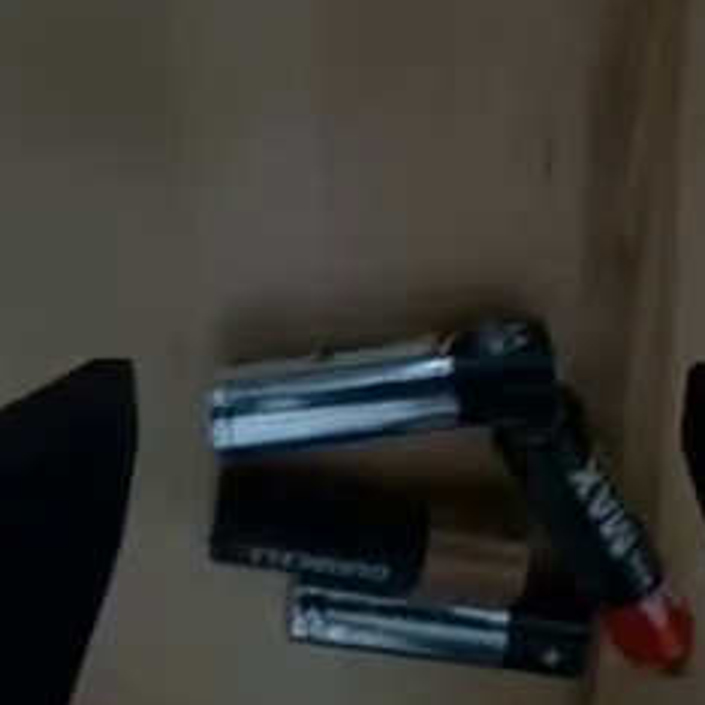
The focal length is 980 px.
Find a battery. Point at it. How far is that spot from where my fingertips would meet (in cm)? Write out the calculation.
Where the fingertips would meet: at (413, 394), depth ≈ 10.9 cm
Battery: at (326, 399), depth ≈ 13.1 cm
Ahead = object depth - fingertip depth = 13.1 - 10.9 = 2.2 cm
Right of the fingertips ≈ -0.9 cm
Down from the fingertips ≈ 0.4 cm
Straight-line distance = sqrt(ahead^2 + right^2 + down^2) = sqrt(2.2^2 + (-0.9)^2 + 0.4^2) = 2.4 cm
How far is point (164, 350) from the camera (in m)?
0.141
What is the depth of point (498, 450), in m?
0.143
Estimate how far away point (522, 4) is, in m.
0.120
